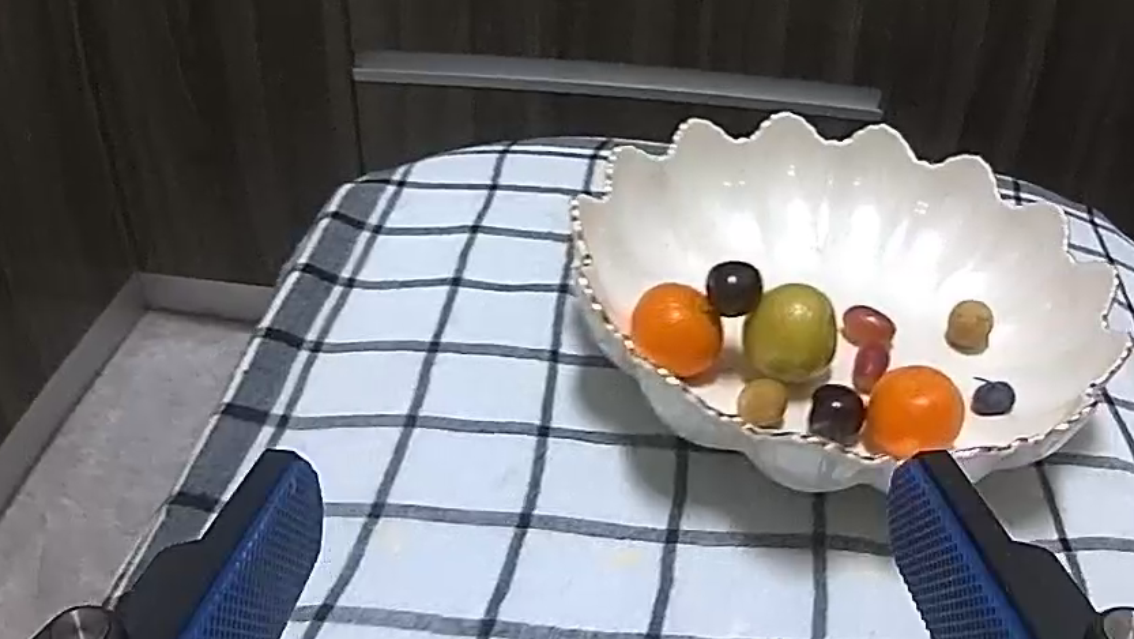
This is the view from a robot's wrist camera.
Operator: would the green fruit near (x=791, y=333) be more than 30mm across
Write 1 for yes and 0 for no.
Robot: 1
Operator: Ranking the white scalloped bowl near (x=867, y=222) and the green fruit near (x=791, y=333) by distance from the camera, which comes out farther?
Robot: The white scalloped bowl
